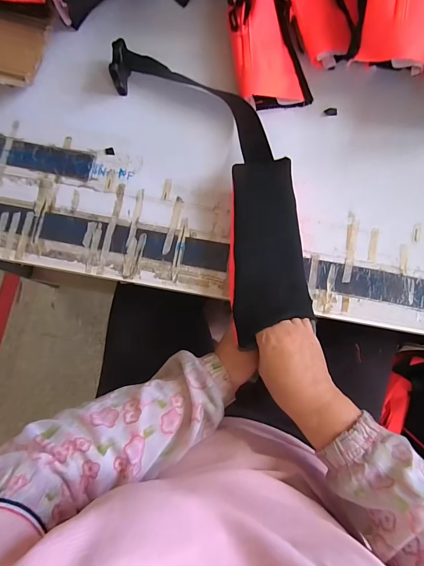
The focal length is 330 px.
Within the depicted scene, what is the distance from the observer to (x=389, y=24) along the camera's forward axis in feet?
1.296

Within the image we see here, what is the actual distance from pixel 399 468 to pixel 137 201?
1.378 feet

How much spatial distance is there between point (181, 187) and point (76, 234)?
0.156m

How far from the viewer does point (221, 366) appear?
14.95 inches

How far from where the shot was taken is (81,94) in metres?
0.497

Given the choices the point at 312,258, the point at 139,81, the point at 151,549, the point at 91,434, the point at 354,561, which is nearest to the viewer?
the point at 151,549

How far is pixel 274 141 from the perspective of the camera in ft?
1.532

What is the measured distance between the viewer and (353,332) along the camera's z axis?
461mm

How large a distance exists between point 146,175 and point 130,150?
0.148 feet

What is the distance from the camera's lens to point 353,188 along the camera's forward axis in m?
0.452

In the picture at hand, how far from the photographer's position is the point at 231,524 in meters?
0.229

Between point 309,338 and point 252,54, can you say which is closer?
point 309,338

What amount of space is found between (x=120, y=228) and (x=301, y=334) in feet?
0.906

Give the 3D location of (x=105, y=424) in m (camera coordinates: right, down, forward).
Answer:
(-0.104, 0.139, 0.326)

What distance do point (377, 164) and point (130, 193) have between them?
13.66 inches

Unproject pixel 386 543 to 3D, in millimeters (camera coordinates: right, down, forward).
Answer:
(141, 209, 260)

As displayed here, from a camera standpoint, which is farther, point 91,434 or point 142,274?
point 142,274

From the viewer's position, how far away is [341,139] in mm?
464

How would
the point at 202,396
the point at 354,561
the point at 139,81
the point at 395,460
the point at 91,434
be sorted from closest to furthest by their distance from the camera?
the point at 354,561, the point at 395,460, the point at 91,434, the point at 202,396, the point at 139,81

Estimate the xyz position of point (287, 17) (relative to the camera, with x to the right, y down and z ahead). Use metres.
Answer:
(0.107, -0.378, 0.470)

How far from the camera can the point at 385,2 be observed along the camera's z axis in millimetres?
392

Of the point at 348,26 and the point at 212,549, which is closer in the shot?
the point at 212,549

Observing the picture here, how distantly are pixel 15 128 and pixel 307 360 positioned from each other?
51.3 cm
